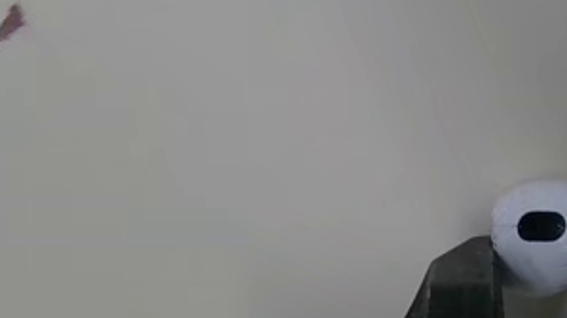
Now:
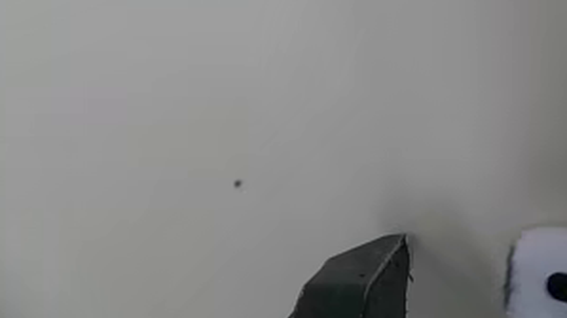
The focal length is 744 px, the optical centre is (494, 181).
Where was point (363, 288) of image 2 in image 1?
on the gripper
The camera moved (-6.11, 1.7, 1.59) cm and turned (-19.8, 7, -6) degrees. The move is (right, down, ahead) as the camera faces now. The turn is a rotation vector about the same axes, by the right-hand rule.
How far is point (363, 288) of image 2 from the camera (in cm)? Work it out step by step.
In image 1: it moves with the camera, so can't triangulate
Estimated depth ≈ 8.4 cm
